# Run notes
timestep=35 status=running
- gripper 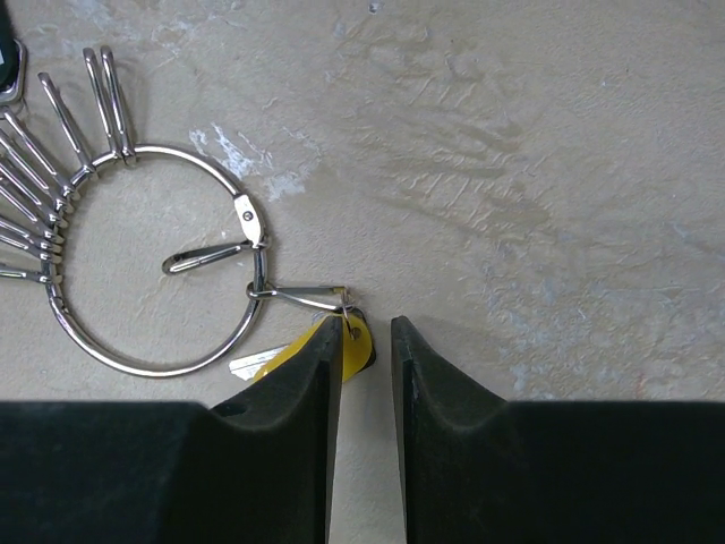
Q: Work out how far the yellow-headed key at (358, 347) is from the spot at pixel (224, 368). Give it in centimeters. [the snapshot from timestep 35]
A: 5.1
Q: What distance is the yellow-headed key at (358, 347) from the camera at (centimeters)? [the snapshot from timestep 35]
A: 15.4
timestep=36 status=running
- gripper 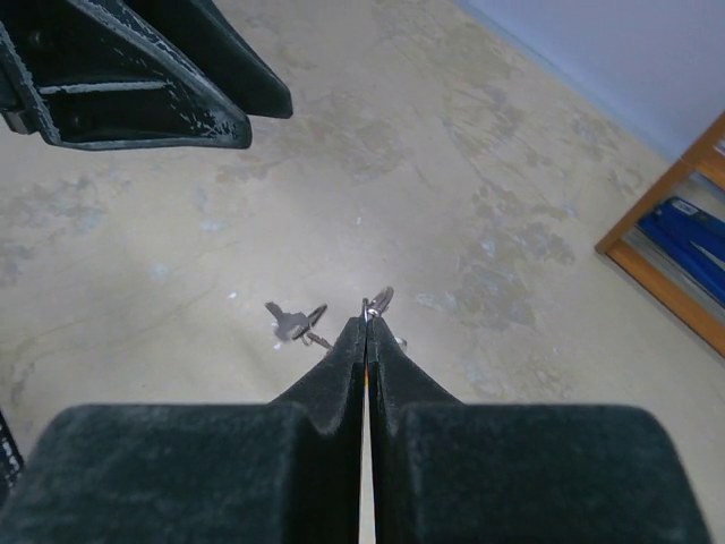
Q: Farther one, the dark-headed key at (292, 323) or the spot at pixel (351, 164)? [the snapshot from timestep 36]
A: spot at pixel (351, 164)
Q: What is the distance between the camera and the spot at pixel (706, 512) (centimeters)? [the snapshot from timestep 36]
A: 36.3
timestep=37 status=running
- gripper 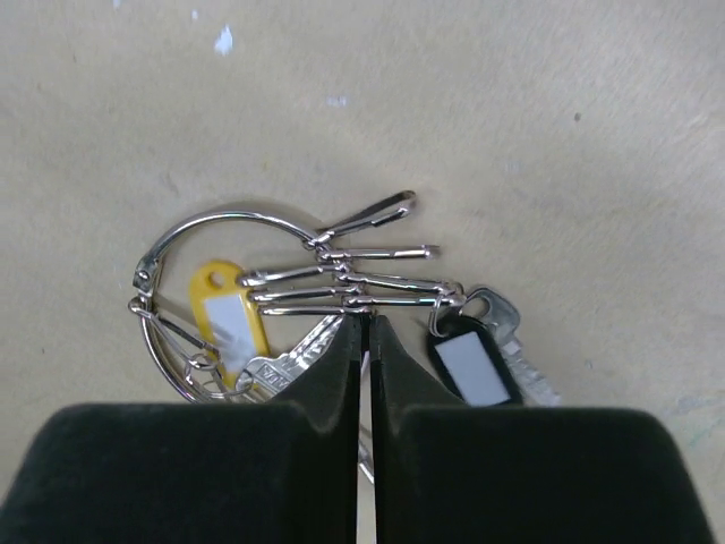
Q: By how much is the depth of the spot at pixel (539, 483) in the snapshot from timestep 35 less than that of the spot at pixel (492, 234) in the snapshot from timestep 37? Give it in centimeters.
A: 10.8
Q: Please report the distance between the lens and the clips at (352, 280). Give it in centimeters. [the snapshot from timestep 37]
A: 14.5
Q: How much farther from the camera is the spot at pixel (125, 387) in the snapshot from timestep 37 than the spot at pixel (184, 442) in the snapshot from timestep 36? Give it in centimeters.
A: 14.0
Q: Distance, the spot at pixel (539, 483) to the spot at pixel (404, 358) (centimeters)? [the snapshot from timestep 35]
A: 7.3
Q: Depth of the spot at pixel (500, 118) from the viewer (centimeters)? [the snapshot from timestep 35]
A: 15.1
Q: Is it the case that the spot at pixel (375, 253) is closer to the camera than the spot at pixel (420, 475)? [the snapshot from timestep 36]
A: No.
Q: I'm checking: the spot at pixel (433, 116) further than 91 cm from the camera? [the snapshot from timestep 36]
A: No.
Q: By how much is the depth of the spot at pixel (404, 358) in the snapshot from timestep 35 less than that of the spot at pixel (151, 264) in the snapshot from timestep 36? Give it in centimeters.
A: 35.7
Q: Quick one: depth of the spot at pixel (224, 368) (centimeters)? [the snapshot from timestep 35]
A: 16.3
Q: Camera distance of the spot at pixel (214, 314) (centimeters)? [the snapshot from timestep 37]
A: 15.6
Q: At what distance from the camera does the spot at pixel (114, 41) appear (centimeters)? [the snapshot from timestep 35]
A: 15.8
